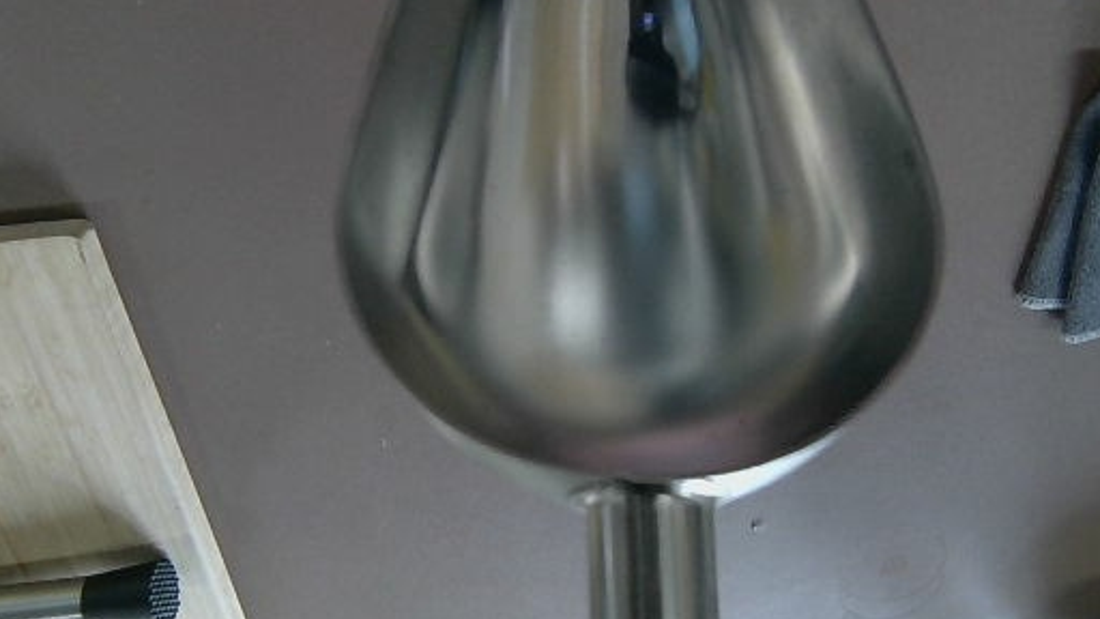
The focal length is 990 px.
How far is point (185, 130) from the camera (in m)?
0.376
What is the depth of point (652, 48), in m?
0.143
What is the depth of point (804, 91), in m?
0.145
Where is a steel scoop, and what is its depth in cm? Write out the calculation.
Position in the image: (641, 231)
Endpoints: (387, 359), (904, 352)
Apparent size = sqrt((904 - 387)^2 + (359 - 352)^2) = 517 px
Physical size: about 7.7 cm
Depth = focal length * physical size / apparent size = 990 * 7.7 / 517 = 14.7 cm
